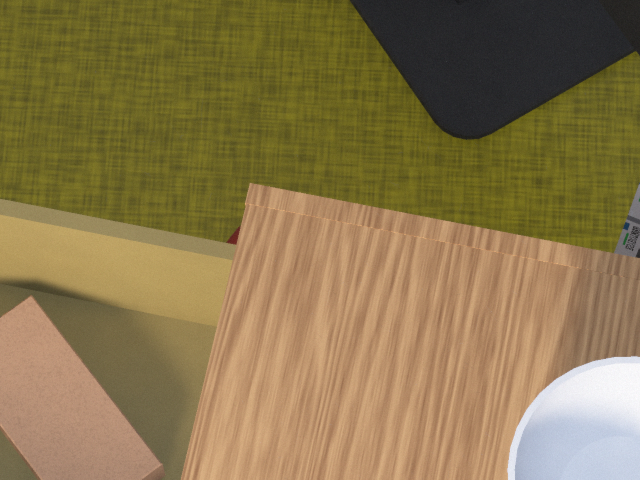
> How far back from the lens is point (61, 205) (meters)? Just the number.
1.331
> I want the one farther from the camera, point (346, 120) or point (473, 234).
point (346, 120)
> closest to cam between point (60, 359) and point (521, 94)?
point (60, 359)
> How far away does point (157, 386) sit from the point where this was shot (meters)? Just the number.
1.122
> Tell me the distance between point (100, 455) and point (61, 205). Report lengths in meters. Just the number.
0.283
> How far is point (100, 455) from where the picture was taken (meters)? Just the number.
1.084
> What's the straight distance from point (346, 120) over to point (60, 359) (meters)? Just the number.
0.321
